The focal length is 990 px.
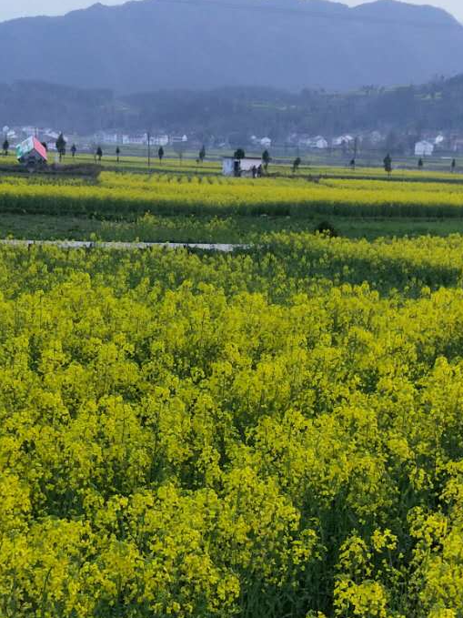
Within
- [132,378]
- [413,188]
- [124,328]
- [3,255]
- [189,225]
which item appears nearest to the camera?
[132,378]

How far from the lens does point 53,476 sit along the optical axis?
282 inches

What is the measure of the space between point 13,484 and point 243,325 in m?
8.07

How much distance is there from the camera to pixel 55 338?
12.1 metres

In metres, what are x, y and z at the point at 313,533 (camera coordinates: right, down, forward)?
(0.49, 1.34, 5.83)

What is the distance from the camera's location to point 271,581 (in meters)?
5.82

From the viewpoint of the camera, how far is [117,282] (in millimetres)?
17605

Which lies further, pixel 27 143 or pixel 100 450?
pixel 27 143

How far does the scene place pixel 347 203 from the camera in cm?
4282

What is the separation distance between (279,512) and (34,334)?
741 centimetres

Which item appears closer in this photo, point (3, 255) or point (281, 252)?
point (3, 255)

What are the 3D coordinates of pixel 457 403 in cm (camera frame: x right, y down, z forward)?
(225, 95, 998)

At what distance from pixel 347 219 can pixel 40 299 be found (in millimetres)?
28851

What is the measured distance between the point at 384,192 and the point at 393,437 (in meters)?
44.0

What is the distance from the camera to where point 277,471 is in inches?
292

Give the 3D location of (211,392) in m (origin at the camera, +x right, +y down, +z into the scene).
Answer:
(-0.21, 0.86, 10.14)

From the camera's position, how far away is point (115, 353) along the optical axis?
1067cm

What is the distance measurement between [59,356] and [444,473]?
428cm

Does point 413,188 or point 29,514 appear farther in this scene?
point 413,188

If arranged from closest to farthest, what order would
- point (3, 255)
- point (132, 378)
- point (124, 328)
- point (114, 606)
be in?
point (114, 606) < point (132, 378) < point (124, 328) < point (3, 255)

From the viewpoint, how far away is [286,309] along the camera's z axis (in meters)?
15.8

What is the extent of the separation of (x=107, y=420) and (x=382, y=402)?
292 cm

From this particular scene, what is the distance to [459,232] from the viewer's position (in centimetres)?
3783
